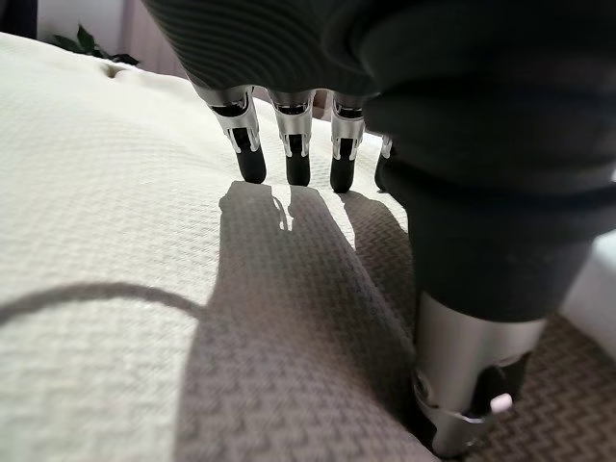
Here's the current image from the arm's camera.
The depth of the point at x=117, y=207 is 9.9 cm.
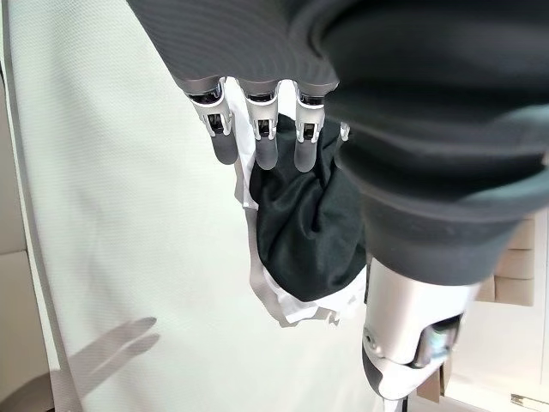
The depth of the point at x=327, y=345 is 48.1 cm.
